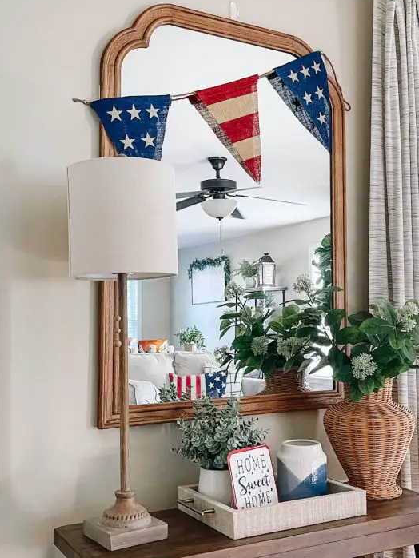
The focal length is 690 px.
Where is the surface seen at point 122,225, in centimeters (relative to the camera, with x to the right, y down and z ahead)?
(-17, -11, 140)

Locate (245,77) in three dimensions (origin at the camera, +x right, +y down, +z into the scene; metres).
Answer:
(0.10, -0.56, 1.93)

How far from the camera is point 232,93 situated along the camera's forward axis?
74.3 inches

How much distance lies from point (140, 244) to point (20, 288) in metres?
0.38

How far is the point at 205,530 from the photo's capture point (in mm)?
1549

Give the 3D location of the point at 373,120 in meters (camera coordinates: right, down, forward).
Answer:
(0.50, -0.49, 2.11)

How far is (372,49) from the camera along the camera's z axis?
2.18 m

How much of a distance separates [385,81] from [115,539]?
153cm

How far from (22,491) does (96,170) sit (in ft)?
2.49

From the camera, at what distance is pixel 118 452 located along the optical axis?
1731 mm

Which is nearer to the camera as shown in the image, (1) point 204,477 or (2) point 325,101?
(1) point 204,477

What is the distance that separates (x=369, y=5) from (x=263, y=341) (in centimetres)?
117

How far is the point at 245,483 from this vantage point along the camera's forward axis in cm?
156

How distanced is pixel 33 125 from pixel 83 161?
299 mm

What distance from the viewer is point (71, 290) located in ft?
5.51

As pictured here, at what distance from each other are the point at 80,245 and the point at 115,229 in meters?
0.08

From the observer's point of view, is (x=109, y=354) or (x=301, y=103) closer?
(x=109, y=354)

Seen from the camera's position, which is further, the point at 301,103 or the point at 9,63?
the point at 301,103

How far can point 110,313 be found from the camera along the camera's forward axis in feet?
5.55

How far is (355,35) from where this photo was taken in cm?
220

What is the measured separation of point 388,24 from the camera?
2.12m
